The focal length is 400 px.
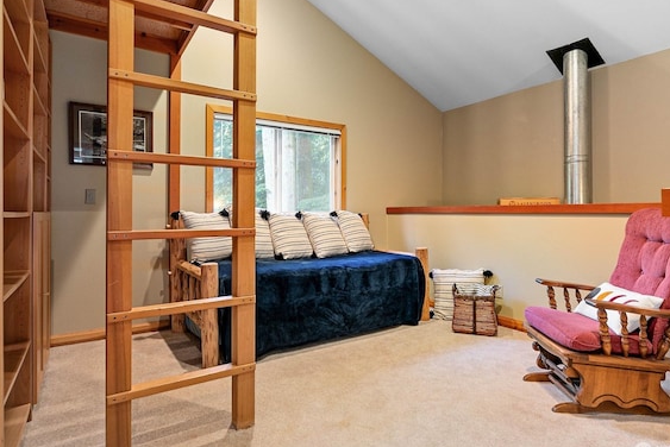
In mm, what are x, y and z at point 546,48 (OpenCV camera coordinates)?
(1899, -1574, 3492)

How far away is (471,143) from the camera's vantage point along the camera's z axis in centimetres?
466

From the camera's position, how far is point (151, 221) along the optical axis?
3.35 meters

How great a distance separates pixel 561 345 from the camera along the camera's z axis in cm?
201

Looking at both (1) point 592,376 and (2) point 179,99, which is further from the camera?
(2) point 179,99

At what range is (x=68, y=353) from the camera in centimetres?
280

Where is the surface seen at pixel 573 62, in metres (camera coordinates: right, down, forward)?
(2.06, -1.39, 3.36)

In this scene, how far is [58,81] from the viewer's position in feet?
9.76

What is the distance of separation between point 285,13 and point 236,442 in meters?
3.82

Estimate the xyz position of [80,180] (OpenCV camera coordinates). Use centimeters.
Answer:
(-195, -33, 306)

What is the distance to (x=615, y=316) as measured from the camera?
2.04 metres

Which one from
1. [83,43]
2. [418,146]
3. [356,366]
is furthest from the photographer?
[418,146]

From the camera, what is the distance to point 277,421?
1867 millimetres

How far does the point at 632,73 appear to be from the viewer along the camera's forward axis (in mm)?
3240

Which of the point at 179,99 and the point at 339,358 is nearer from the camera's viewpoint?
the point at 339,358

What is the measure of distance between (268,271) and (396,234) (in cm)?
217

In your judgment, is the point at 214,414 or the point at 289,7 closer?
the point at 214,414

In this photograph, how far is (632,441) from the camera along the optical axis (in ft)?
5.56

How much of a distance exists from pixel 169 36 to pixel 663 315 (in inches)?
143

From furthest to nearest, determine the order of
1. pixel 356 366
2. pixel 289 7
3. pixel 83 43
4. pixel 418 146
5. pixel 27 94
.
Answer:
pixel 418 146 > pixel 289 7 > pixel 83 43 > pixel 356 366 > pixel 27 94

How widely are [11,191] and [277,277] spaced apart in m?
1.51

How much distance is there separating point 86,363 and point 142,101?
2030mm

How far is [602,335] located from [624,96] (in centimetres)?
244
